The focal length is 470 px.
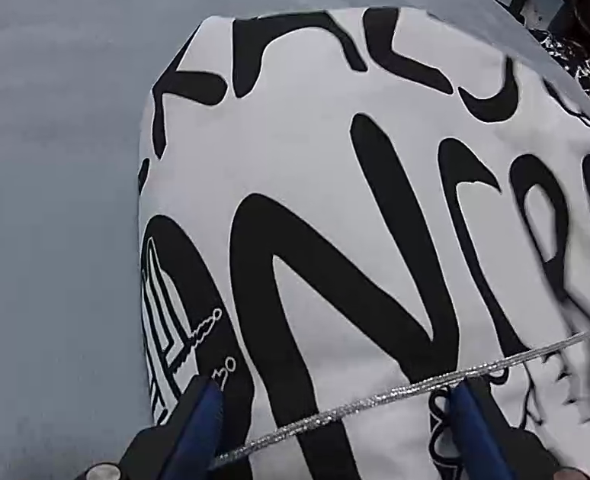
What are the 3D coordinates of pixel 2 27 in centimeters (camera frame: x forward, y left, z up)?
(28.3, 22.5, 16.3)

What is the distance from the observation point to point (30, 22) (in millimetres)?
295

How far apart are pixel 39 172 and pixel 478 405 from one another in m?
0.220

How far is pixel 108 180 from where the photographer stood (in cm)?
22.5

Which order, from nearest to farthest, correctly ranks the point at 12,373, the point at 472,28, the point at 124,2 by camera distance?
the point at 12,373 → the point at 124,2 → the point at 472,28

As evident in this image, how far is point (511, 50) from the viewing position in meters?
0.540

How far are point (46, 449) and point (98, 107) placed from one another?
0.188 m

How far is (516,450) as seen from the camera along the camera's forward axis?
0.256 feet

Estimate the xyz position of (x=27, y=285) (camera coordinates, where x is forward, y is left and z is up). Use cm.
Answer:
(17.9, 11.6, -1.8)

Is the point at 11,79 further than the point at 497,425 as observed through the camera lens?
Yes

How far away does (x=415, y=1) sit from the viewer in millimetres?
528

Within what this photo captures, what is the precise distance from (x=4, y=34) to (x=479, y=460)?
1.234 ft

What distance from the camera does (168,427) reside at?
0.092m

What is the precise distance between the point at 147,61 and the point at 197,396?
0.848ft

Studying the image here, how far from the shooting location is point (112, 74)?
0.275 metres

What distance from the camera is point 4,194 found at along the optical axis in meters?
0.199

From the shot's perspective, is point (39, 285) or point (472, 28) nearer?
point (39, 285)

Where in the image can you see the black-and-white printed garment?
(410, 225)
